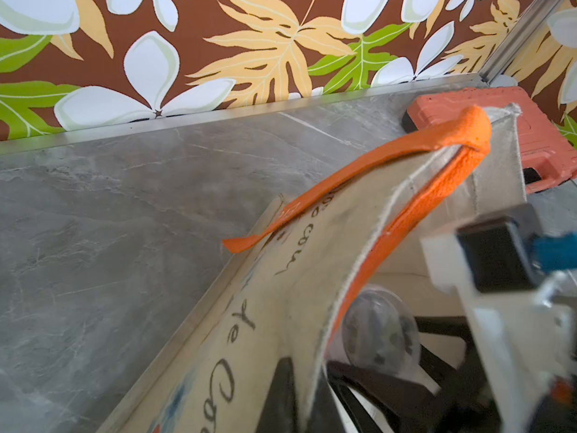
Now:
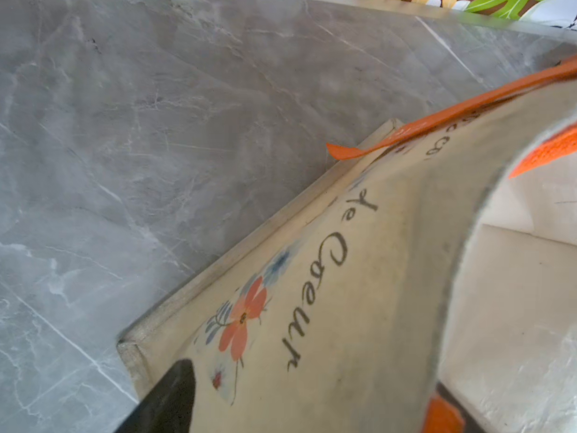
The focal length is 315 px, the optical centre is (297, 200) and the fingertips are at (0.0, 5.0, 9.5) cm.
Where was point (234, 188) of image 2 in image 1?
[130, 316]
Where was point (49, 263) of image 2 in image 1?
out of view
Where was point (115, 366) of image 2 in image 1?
out of view
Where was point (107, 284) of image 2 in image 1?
out of view
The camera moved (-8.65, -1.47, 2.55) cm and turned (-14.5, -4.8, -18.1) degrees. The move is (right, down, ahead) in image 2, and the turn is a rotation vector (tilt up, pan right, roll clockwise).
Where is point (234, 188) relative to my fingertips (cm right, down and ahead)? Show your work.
In image 1: (130, 316)
Lens distortion: small
Without the rotation = (130, 316) rotated by (14.5, 4.8, 18.1) degrees = (154, 182)
Shift in x = 154 - 234 = -80 px
Pixels from centre = 154 - 297 = -143 px
Depth = (focal length * move right - pixels from centre * move ahead) / shift = (315 * (-8.65) - (-143) * 2.55) / (-80) = (-2724.75 - (-364.65)) / (-80) = -2360.1 / (-80) = 29.5 cm
Right of the camera = (x - centre x) * depth / focal length = (234 - 297) * 29.5 / 315 = -5.9 cm
Down from the camera = (y - centre y) * depth / focal length = (188 - 200) * 29.5 / 315 = -1.1 cm
Offset = (right, down, depth) - fingertips = (-5.9, -1.1, 29.5) - (0.0, 5.0, 9.5) = (-5.9, -6.1, 20.0) cm
Would the fingertips close on that exact spot? no
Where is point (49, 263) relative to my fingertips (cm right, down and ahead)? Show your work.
In image 1: out of view, so can't triangulate
Estimated depth ~ 24.8 cm
Right of the camera ~ -19.5 cm
Down from the camera ~ 4.6 cm
Offset = (right, down, depth) - fingertips = (-19.5, 4.6, 24.8) - (0.0, 5.0, 9.5) = (-19.5, -0.4, 15.3) cm
Would the fingertips close on that exact spot? no
